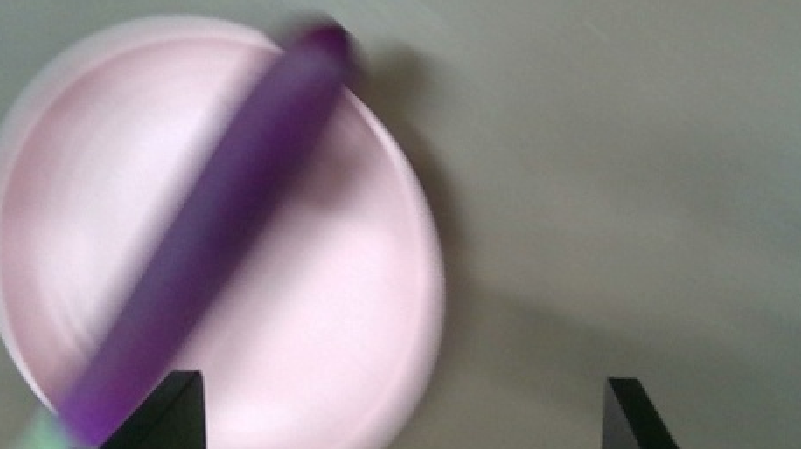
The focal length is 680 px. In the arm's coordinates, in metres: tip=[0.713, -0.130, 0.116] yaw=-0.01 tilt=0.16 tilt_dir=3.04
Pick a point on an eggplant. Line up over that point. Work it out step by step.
Eggplant: pixel (208, 231)
Going straight down, the gripper lands at: (468, 291)
Error right in the picture ≈ -0.082 m
Error up in the picture ≈ 0.034 m
Picture right, in the arm's axes = (cos(yaw), sin(yaw)) = (cos(-0.01), sin(-0.01)) = (1.000, -0.010)
Picture up, in the arm's axes = (-sin(yaw), cos(yaw)) = (0.010, 1.000)
Move = error right × picture right + error up × picture up = -0.082 × (1.000, -0.010) + 0.034 × (0.010, 1.000) = (-0.082, 0.035) m
Goal = tip + move = (0.713, -0.130) + (-0.082, 0.035) = (0.631, -0.095) m
Length of the move = √((-0.082)² + 0.035²) = 0.089 m
Lined up already (within 0.02 m)? 0.089 ≥ 0.02, so no
